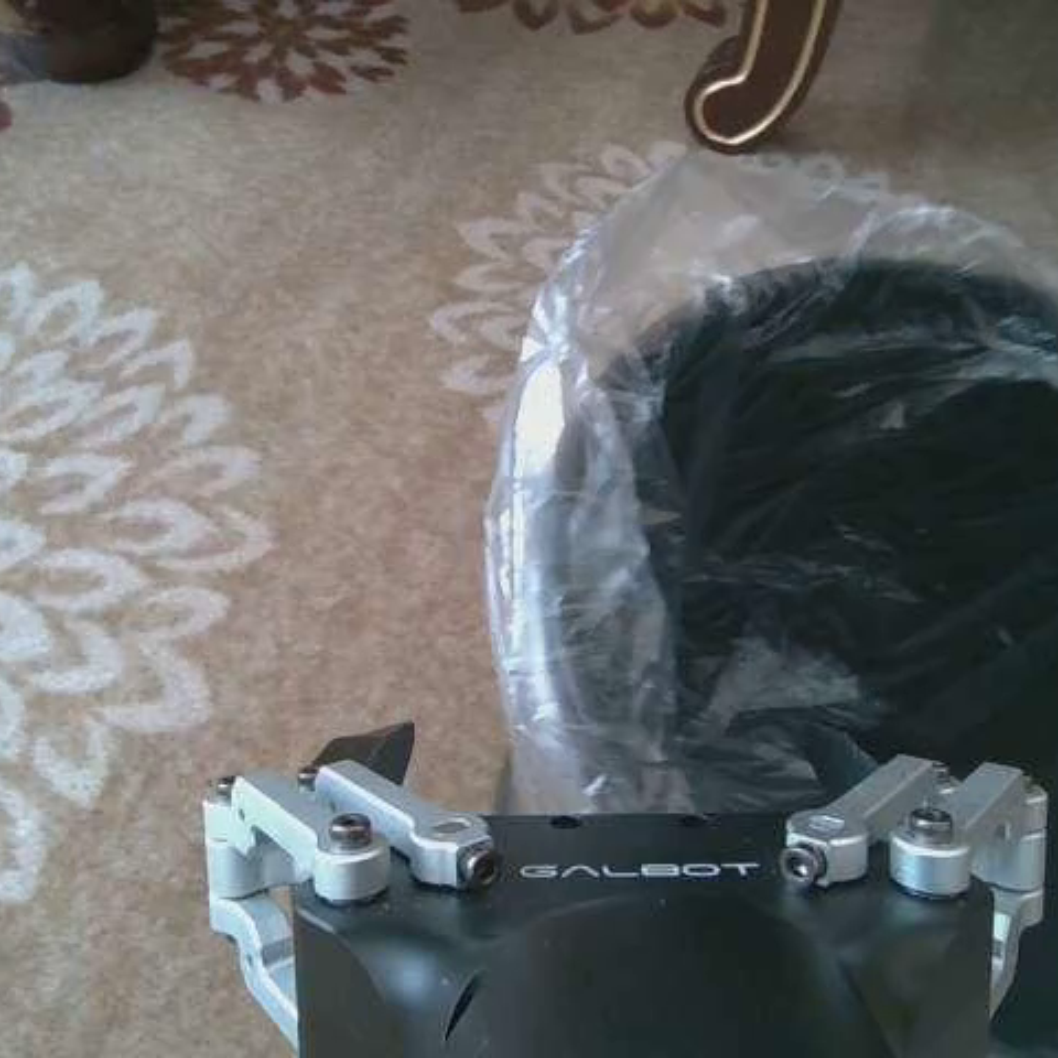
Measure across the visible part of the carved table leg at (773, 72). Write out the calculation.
Actual span ≈ 7.3 cm
Edge pixels: (725, 41), (805, 92)
Apparent span = √((805 − 725)² + (92 − 41)²) = 95 px
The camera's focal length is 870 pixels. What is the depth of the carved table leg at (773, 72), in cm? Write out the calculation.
Depth = focal length × actual span / apparent span = 870 × 7.3 / 95 = 66.9 cm
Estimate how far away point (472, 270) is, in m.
0.61
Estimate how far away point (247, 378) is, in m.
0.54
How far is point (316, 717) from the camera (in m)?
0.43
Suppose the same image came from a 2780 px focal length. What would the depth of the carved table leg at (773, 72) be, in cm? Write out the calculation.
Depth = focal length × actual span / apparent span = 2780 × 7.3 / 95 = 213.6 cm
